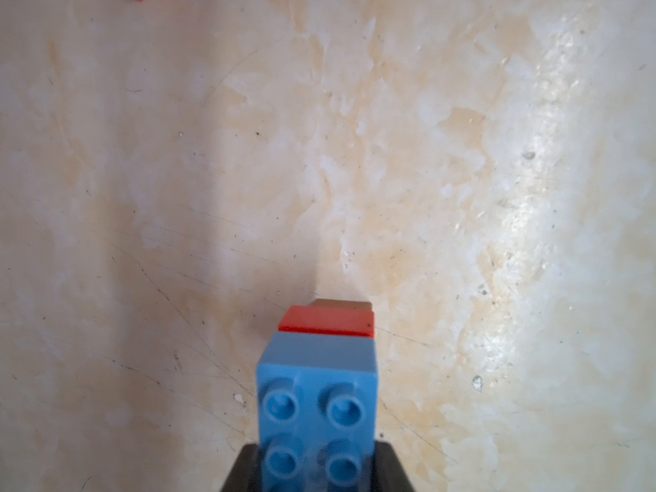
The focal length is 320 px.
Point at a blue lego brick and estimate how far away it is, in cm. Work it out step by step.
Position in the image: (317, 370)
Edges: (262, 449), (373, 452)
Span in the image = √((373 - 262)² + (452 - 449)²) = 111 px
True span ≈ 2.8 cm
Depth = focal length · true span / span in the image = 320 · 2.8 / 111 = 8.1 cm
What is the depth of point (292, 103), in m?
0.161
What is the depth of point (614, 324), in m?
0.160
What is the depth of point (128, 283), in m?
0.201
